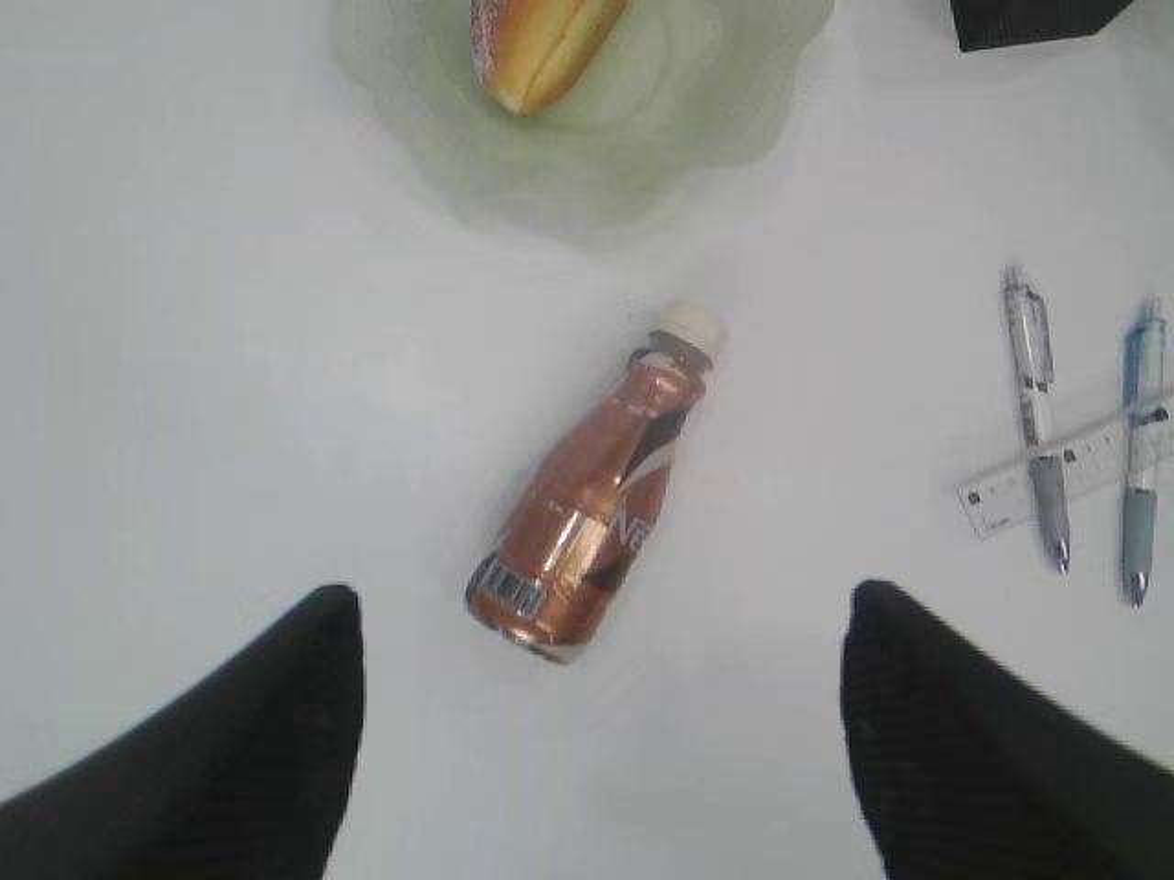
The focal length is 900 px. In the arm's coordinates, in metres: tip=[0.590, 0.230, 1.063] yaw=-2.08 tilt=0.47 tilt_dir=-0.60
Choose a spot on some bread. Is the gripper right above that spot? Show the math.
Bread: pixel (536, 46)
Going straight down, the gripper lands at: (570, 552)
Offset right in the image ≈ -0.016 m
Offset up in the image ≈ 0.213 m
Image right, in the arm's axes = (cos(yaw), sin(yaw)) = (cos(-2.08), sin(-2.08)) = (-0.487, -0.873)
Image up, in the arm's axes = (-sin(yaw), cos(yaw)) = (0.873, -0.487)
Move = offset right · image right + offset up · image up = -0.016 · (-0.487, -0.873) + 0.213 · (0.873, -0.487) = (0.194, -0.090) m
New position = tip + move = (0.590, 0.230) + (0.194, -0.090) = (0.784, 0.140) m
Length of the move = √(0.194² + (-0.090)²) = 0.214 m
Lined up (within 0.02 m)? 0.214 ≥ 0.02, so no
